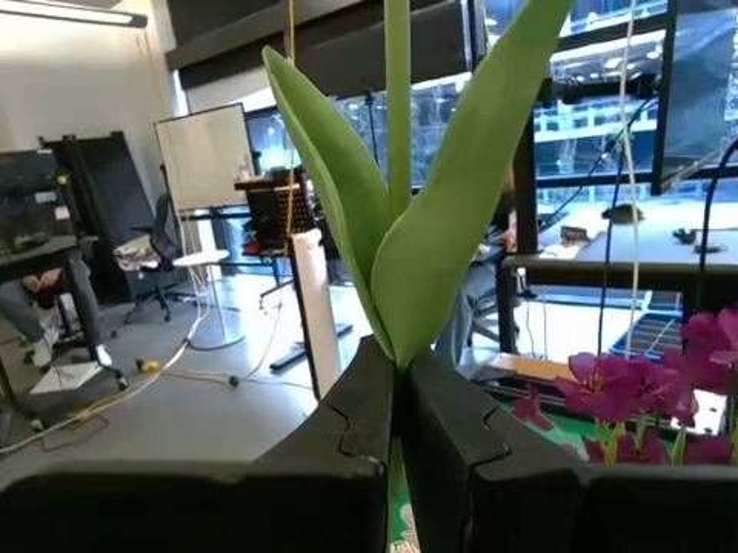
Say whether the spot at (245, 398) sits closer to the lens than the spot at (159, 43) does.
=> yes
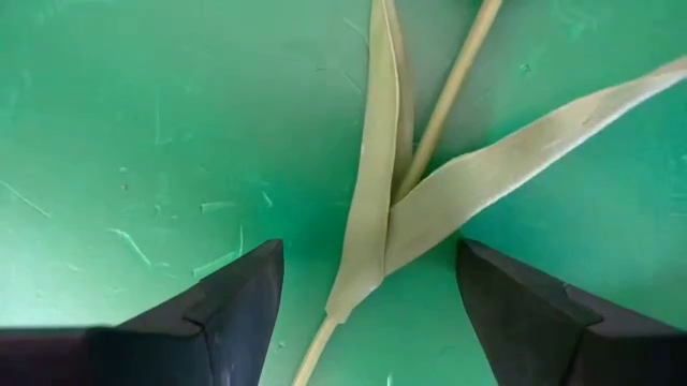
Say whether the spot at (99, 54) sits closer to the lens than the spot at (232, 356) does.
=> no
